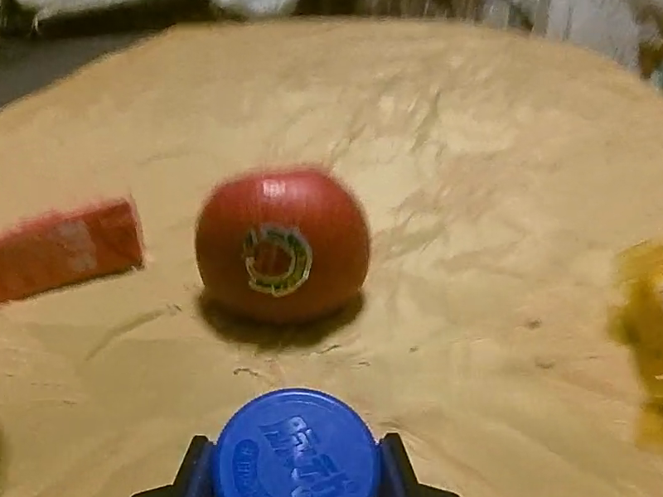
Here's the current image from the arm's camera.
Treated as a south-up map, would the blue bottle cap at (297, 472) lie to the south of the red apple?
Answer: no
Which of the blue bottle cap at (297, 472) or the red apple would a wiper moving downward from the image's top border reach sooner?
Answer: the red apple
